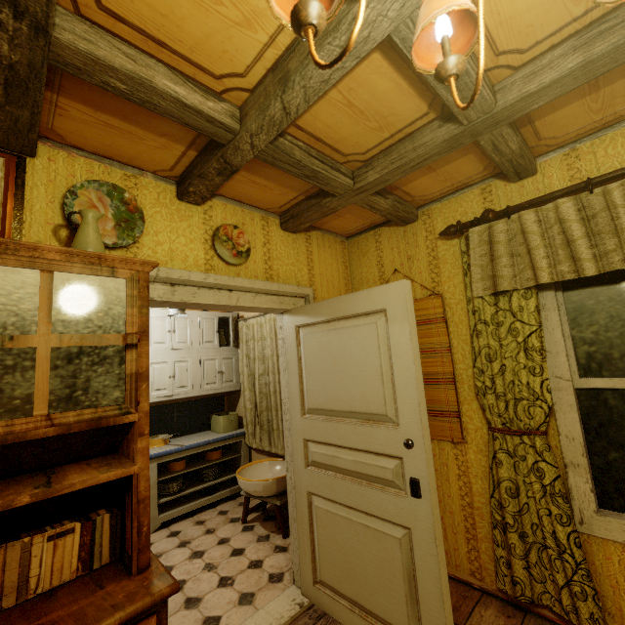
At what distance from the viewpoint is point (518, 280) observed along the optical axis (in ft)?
6.54

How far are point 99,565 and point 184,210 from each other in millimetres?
1862

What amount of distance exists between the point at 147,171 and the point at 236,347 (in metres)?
2.99

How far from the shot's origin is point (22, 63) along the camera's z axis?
3.54 feet

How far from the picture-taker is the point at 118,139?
1630 mm

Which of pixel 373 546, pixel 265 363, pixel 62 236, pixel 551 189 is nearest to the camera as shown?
pixel 62 236

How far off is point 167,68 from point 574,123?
215 cm

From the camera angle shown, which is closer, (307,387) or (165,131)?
(165,131)

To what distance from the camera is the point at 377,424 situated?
1888 millimetres

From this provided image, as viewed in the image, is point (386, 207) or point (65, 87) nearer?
point (65, 87)

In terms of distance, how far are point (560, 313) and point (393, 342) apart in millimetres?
1141

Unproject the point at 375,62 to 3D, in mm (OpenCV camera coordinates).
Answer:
(265, -1050, 1315)

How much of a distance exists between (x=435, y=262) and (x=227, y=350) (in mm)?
3068

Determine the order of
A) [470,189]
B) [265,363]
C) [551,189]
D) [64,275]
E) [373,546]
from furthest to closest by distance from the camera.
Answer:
[265,363], [470,189], [551,189], [373,546], [64,275]

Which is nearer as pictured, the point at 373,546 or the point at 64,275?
the point at 64,275

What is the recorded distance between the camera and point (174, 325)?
3.96 meters

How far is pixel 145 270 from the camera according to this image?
138 centimetres

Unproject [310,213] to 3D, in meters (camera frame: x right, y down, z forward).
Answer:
(-0.02, -0.75, 2.37)

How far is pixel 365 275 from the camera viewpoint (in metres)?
3.04

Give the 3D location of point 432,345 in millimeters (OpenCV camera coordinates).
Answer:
(960, 263, 2508)

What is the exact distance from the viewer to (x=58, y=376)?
1124 millimetres

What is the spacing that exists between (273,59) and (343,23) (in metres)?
0.35

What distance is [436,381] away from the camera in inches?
97.3
